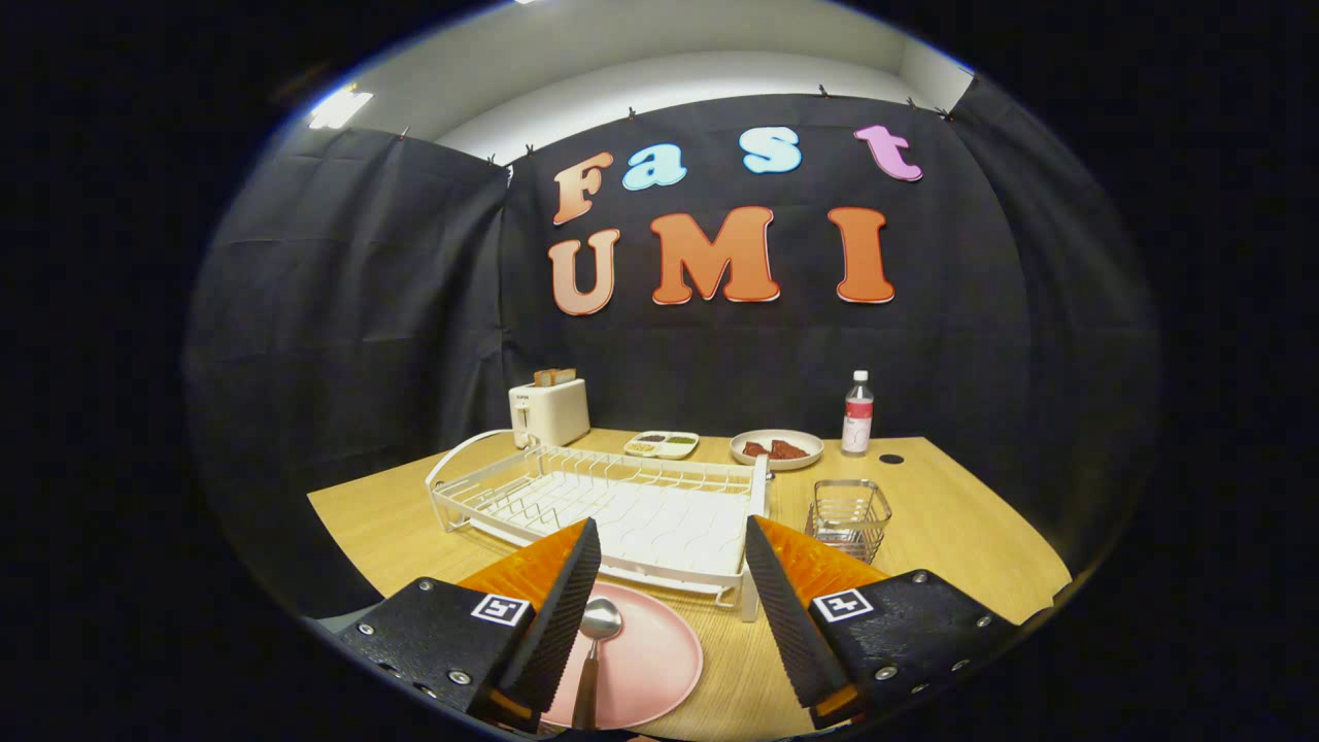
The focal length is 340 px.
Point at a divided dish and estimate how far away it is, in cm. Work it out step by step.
Position in the image: (661, 443)
Endpoints: (624, 445), (697, 445)
Apparent size = 697 - 624 = 73 px
Real size ≈ 15.4 cm
Depth = focal length · real size / apparent size = 340 · 15.4 / 73 = 71.7 cm
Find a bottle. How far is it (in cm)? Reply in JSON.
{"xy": [858, 413], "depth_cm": 56.8}
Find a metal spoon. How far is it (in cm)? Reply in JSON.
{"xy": [598, 632], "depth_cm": 19.3}
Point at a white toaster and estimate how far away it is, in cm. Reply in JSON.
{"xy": [548, 410], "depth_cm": 67.3}
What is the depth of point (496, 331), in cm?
108.0
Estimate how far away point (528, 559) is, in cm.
10.1
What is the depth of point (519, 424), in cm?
65.9
